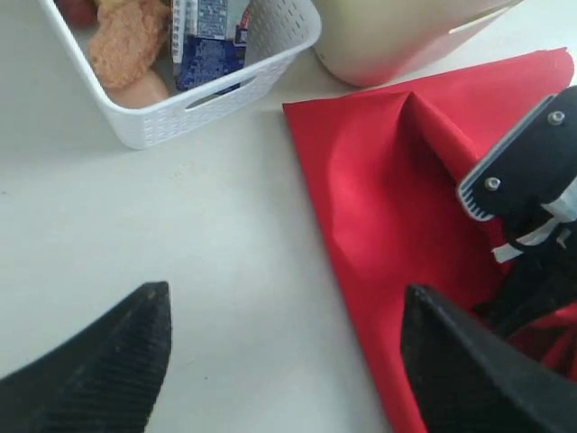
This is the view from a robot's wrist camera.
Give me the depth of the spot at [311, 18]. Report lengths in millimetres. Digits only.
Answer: 287
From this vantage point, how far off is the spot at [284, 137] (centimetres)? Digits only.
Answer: 35.7
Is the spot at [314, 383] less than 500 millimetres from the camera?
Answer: yes
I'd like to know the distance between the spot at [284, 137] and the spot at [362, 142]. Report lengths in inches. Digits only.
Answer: 2.5
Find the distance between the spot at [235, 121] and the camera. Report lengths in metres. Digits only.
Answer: 0.349
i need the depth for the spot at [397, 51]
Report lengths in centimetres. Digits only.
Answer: 32.1
